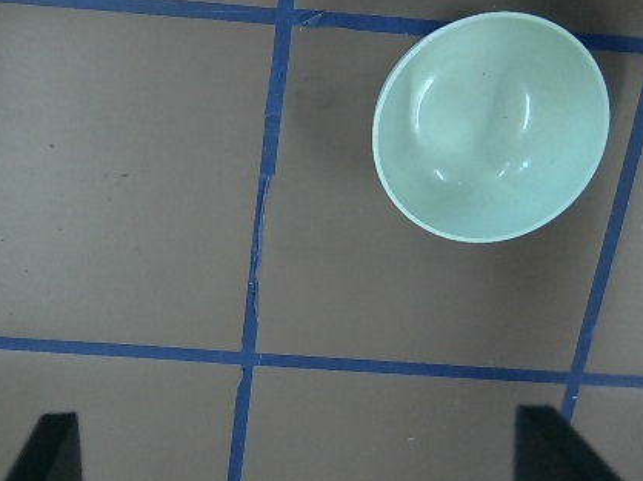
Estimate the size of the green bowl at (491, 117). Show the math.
Actual size ≈ 13.4 cm
Edge pixels: (373, 127), (608, 127)
Apparent size = 608 - 373 = 235 px
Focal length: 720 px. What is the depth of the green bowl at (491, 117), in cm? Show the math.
Depth = focal length × actual size / apparent size = 720 × 13.4 / 235 = 41.1 cm
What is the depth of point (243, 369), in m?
0.51
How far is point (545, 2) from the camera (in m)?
0.44
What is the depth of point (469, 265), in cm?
49.3
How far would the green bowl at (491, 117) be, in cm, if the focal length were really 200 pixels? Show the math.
Depth = focal length × actual size / apparent size = 200 × 13.4 / 235 = 11.4 cm
